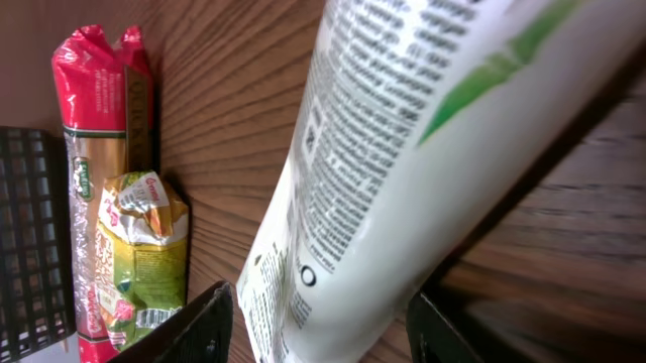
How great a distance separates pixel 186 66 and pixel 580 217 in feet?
0.660

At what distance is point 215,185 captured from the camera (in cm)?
18.6

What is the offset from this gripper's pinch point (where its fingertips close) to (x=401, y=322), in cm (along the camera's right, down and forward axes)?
(2.6, 1.1, 1.1)

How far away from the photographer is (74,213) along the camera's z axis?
237 mm

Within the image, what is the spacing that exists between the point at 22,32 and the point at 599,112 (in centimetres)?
103.8

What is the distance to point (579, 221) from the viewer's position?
2.73 inches

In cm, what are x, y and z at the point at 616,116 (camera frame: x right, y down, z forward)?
(5.8, -1.3, 6.4)

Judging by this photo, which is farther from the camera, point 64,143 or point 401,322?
point 64,143

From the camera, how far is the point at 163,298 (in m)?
0.231

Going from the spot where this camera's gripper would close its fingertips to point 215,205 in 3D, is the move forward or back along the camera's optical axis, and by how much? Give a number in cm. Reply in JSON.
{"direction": "forward", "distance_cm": 9.4}

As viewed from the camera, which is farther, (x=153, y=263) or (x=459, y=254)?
(x=153, y=263)

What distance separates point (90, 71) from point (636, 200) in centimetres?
25.3

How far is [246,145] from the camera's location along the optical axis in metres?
0.158

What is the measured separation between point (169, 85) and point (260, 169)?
0.378ft

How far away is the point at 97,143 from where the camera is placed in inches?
8.44

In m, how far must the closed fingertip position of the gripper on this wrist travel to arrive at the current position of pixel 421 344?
0.030

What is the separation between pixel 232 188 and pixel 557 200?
0.462ft

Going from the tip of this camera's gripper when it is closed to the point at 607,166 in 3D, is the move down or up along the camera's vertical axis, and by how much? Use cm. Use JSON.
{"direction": "up", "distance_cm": 3.8}

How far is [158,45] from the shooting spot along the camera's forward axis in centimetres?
22.4

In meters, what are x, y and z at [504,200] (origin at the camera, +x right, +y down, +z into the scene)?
(0.045, 0.005, 0.080)

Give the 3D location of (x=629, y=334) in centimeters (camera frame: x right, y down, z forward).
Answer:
(6.3, 3.1, 6.6)

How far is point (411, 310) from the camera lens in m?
0.093

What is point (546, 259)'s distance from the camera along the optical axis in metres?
0.075

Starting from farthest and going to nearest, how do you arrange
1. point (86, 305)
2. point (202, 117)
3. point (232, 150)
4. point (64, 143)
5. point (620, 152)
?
point (64, 143), point (86, 305), point (202, 117), point (232, 150), point (620, 152)

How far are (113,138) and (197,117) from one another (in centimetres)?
7.1

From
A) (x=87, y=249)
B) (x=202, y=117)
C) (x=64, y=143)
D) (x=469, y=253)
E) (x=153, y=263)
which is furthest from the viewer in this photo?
(x=64, y=143)

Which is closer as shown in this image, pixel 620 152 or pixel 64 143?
pixel 620 152
